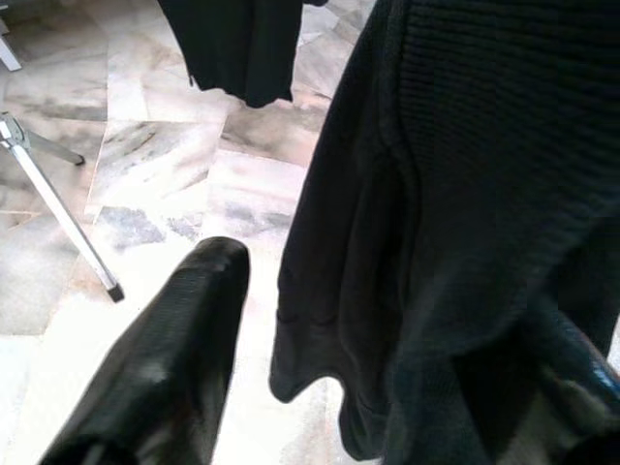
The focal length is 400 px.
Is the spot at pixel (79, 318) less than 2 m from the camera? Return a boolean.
true
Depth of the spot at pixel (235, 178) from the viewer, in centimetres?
roughly 100.6 cm
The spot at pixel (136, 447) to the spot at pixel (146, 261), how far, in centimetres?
roughly 89.1 cm
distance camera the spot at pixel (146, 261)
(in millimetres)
roughly 879 mm
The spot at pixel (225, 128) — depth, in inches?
roughly 43.5 in
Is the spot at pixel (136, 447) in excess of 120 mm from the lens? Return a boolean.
false
